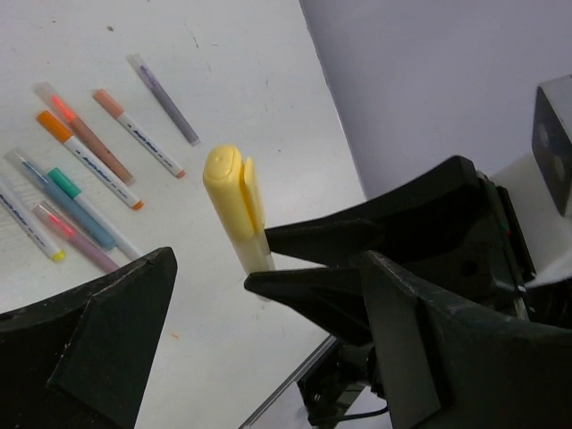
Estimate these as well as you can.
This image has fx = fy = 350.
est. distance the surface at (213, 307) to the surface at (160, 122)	225mm
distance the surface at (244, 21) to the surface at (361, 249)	464mm
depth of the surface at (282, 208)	527mm
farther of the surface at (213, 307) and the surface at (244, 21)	The surface at (244, 21)
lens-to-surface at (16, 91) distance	310mm
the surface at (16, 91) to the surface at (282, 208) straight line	338mm
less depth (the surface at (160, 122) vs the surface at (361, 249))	The surface at (361, 249)
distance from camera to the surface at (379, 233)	193mm
